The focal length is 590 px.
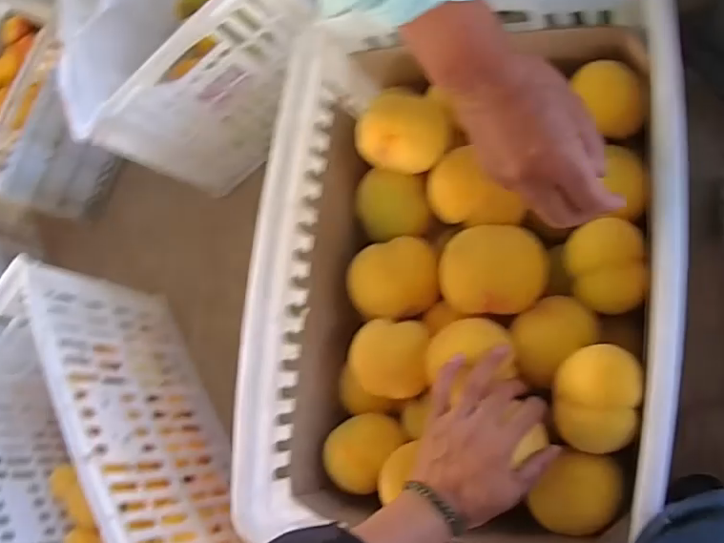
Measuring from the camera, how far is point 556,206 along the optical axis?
0.365 metres

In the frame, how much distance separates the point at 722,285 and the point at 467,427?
39.5cm

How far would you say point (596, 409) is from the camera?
0.417m

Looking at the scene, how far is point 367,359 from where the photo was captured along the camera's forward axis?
1.730 feet

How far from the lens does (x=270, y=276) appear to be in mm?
516

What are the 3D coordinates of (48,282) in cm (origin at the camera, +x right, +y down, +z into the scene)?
(-45.0, 1.5, 75.0)

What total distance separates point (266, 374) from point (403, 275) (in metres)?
0.155

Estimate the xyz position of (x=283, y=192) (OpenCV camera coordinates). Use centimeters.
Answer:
(-7.2, -7.1, 52.6)

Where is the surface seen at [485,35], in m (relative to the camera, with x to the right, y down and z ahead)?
(0.072, -0.145, 0.332)

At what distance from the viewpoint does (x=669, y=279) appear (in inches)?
14.08

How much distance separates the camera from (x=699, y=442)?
1.824 ft

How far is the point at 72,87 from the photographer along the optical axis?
0.730 m

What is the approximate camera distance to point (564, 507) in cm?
42.7

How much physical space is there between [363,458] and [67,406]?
0.366 meters

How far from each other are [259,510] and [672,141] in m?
0.457

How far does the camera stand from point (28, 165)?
0.950 metres
